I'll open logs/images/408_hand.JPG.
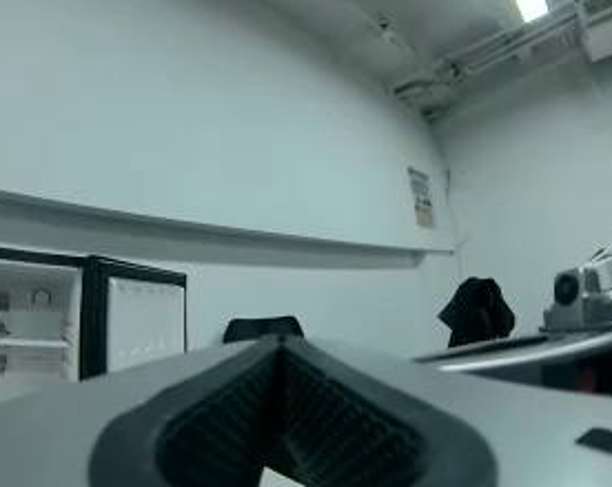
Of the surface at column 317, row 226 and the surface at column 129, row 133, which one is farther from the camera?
The surface at column 317, row 226.

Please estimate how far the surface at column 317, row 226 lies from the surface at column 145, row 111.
3.6 feet.

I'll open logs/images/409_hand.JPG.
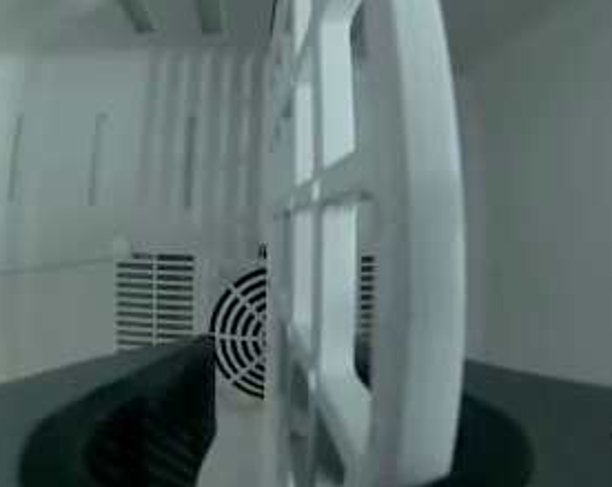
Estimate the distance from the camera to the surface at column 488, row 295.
0.7 feet.

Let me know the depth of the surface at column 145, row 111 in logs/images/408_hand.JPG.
4.0 feet.

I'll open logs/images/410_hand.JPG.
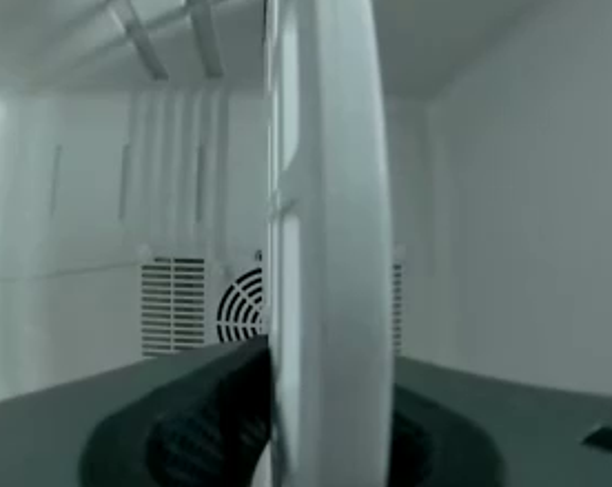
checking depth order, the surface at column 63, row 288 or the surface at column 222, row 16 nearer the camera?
The surface at column 222, row 16.

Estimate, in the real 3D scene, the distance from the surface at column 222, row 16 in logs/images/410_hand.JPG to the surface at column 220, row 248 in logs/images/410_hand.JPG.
0.5 feet.

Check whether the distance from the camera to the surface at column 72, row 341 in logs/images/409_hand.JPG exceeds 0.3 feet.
Yes.

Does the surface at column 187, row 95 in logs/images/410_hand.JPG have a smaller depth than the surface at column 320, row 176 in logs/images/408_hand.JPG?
Yes.

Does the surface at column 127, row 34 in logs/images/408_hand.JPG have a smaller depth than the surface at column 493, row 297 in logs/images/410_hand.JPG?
No.

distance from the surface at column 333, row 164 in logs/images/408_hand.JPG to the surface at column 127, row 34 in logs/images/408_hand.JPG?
4.6 feet.

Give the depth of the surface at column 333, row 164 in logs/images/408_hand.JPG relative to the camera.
6.9 feet.

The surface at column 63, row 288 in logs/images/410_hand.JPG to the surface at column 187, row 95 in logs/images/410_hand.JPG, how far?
0.6 feet.

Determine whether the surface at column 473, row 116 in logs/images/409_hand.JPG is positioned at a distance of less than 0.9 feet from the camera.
Yes.

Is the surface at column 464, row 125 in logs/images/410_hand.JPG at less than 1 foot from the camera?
Yes.

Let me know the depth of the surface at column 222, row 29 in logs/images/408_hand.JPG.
5.2 feet.

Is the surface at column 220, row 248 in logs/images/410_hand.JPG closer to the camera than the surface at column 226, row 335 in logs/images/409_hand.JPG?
No.

